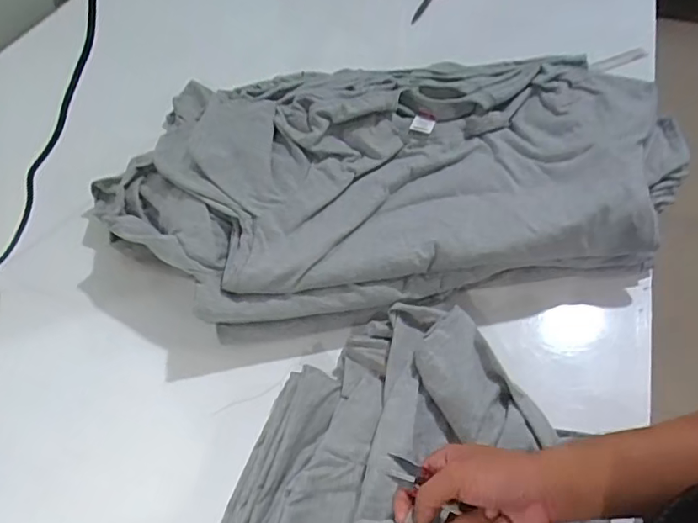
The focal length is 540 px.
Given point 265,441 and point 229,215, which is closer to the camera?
point 265,441

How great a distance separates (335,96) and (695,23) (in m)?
1.643

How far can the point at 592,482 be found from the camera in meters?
0.415

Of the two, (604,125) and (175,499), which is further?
(604,125)

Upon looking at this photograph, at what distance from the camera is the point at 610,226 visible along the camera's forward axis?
0.615 metres

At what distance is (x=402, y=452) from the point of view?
1.682 ft

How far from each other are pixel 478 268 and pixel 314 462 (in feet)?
0.930

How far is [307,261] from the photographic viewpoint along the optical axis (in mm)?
623

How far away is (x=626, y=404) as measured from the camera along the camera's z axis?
0.595 m

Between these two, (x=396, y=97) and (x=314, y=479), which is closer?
(x=314, y=479)

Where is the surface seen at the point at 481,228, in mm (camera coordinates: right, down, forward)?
(160, -40, 640)

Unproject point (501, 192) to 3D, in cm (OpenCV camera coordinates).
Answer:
(19.6, -8.9, 67.7)

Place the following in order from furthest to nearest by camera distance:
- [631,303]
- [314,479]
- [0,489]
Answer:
1. [631,303]
2. [0,489]
3. [314,479]

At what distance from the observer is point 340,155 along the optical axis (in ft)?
2.375

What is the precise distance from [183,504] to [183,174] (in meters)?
0.399

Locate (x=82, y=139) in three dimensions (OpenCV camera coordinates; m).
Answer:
(-0.499, -0.231, 1.038)

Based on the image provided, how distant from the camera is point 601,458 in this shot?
42.2cm

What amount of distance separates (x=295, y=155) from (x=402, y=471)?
43.3cm

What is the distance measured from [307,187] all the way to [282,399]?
27.8 cm

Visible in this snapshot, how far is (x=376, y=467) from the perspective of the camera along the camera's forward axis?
49.5 cm

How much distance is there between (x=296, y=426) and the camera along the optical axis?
1.835 feet

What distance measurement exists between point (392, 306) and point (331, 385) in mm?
114

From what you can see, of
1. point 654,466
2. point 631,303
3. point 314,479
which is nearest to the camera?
point 654,466
